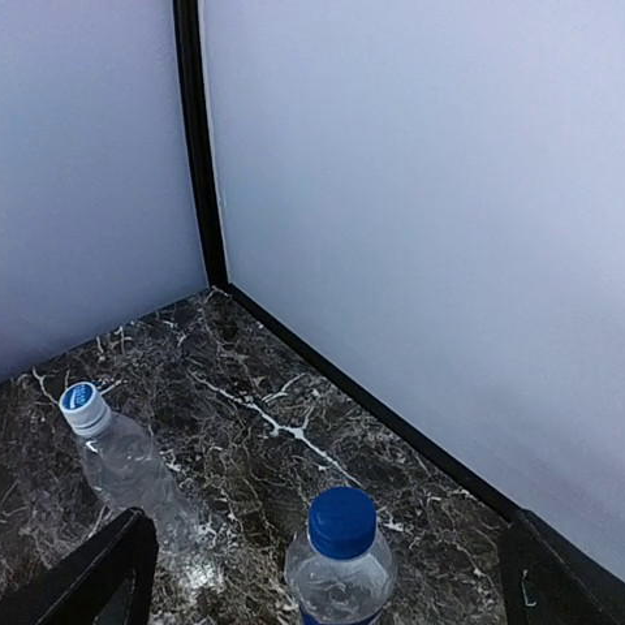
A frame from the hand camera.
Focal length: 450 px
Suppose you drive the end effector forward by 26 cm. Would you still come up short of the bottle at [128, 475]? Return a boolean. false
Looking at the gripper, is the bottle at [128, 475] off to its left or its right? I'd say left.
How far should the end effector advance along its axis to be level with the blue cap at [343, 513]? About 6.4 cm along the axis.
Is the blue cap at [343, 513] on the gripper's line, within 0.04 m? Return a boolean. false
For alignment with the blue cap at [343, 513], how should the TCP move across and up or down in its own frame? Move 0.6 cm right and 6.9 cm down.
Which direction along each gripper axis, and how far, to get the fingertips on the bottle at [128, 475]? Shift 14.7 cm left, 14.3 cm down and 14.6 cm forward.
